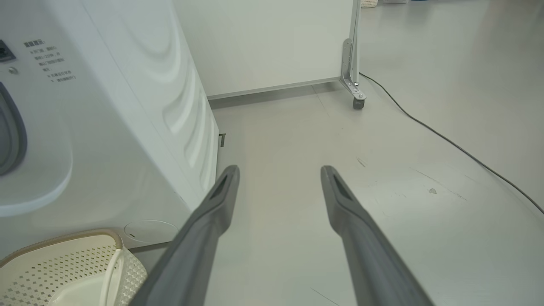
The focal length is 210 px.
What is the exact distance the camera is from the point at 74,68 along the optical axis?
0.633ft

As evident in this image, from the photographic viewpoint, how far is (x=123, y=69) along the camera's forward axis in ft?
0.80

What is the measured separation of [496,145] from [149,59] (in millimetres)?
876

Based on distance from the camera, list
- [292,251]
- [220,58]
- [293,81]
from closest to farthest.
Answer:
[292,251] < [220,58] < [293,81]

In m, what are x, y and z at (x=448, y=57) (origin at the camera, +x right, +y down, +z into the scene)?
(0.889, -0.480, 1.019)

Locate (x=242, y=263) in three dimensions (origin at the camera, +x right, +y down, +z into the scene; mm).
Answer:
(-59, 225, 422)

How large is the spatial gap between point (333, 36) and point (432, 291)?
0.77 metres

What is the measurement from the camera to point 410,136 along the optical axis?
25.27 inches

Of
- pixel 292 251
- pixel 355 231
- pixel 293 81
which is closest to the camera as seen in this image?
pixel 355 231

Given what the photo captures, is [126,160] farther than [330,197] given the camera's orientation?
Yes

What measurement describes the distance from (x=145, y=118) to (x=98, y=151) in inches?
2.74

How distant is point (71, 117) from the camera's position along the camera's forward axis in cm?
22.4

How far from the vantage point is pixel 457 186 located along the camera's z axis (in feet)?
1.63

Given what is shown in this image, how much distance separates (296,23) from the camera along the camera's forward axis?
0.69 metres

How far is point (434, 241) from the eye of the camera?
41.3 centimetres

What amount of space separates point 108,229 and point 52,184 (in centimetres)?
11.4

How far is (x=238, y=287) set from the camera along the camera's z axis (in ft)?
1.28

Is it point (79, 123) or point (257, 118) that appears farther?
point (257, 118)

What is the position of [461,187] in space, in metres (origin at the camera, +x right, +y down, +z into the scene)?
(0.459, 0.084, 0.493)

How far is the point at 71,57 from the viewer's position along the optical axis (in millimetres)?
186

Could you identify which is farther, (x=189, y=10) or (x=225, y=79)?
(x=225, y=79)

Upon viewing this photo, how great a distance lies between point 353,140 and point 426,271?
0.38 m

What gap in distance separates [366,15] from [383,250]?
2292 mm
